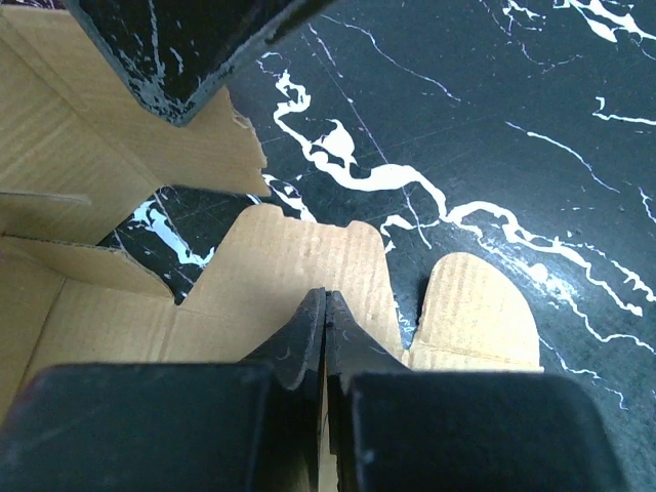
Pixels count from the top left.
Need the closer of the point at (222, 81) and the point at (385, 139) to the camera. Of the point at (222, 81) and the point at (385, 139), the lower depth value goes to the point at (222, 81).
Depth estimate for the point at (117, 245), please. The distance between the lens and the point at (117, 245) is 16.4 cm.
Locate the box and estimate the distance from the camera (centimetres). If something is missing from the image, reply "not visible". (308, 256), 16.0 cm
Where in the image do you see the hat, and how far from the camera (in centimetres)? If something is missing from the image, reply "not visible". not visible
